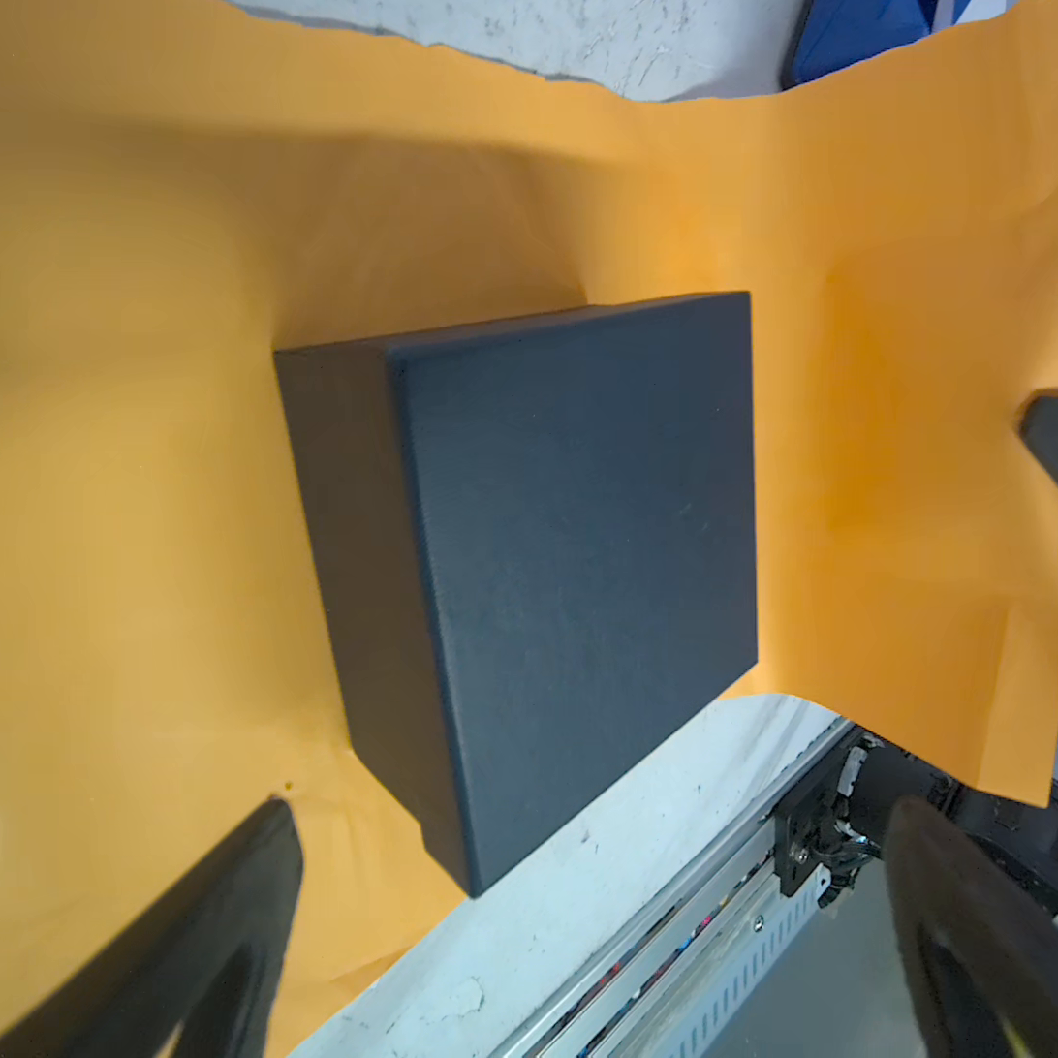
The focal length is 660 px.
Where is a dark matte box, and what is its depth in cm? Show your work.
Position in the image: (523, 462)
Endpoints: (510, 320), (581, 809)
Size in pixels = √((581 - 510)² + (809 - 320)²) = 494 px
Actual size ≈ 12.8 cm
Distance = focal length × actual size / size in pixels = 660 × 12.8 / 494 = 17.1 cm
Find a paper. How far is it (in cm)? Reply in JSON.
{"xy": [39, 188], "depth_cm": 14.8}
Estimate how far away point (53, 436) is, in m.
0.155
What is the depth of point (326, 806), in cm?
21.5
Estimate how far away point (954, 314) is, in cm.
25.7
